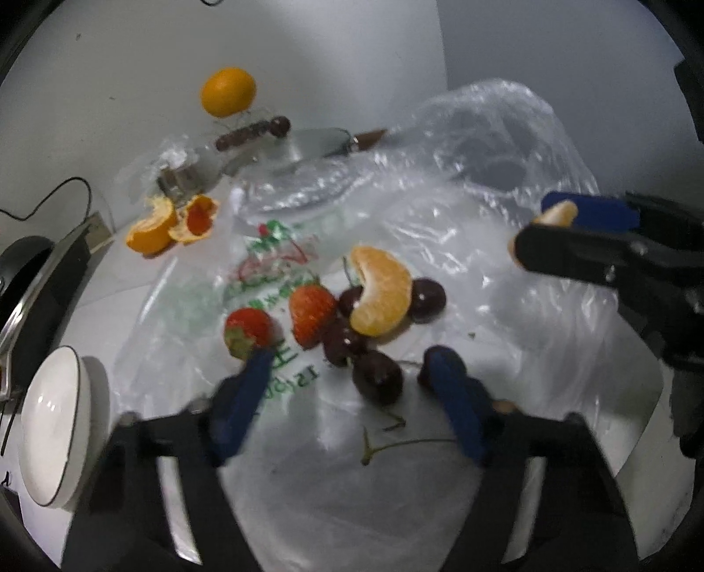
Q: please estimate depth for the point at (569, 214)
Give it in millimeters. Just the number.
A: 95
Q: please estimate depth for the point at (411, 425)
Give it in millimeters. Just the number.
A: 125
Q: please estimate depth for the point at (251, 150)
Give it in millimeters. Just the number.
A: 318
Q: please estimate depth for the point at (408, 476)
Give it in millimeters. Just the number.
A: 105
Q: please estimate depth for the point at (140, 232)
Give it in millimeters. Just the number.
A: 268
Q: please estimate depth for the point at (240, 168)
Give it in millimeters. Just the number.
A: 301
